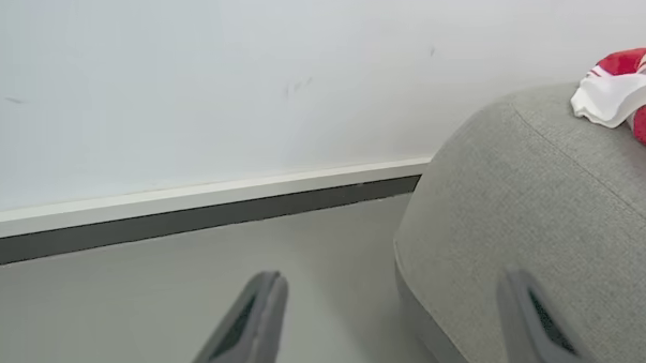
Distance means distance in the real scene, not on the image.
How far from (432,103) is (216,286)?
0.418 m

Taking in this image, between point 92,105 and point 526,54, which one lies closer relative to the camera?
point 92,105

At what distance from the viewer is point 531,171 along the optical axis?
43.6cm

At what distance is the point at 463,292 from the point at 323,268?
262mm

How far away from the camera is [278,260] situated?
2.310ft

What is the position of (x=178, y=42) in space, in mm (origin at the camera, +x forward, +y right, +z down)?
(556, -141, -137)

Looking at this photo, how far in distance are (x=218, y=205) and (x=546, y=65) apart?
1.952ft

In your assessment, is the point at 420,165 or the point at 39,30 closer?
the point at 39,30

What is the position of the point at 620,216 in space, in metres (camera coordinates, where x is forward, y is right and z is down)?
(0.381, 0.232, 0.026)

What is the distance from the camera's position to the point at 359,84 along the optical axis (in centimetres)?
70.7

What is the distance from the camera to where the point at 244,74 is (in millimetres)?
614

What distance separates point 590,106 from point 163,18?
0.406 meters

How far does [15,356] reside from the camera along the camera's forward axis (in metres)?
0.517

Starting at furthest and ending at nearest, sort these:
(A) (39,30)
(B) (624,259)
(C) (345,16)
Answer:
(C) (345,16)
(A) (39,30)
(B) (624,259)

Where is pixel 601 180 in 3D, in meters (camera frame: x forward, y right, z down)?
(0.403, 0.226, -0.002)

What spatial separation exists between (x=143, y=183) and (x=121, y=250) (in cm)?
9.0

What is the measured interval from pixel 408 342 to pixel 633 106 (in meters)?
0.379

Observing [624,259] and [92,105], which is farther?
[92,105]

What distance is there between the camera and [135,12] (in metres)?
0.518

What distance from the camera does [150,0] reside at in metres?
0.519

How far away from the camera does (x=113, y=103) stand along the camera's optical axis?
1.844ft

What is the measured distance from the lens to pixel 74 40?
50.7cm

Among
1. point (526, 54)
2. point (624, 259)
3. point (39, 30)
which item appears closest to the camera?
point (624, 259)
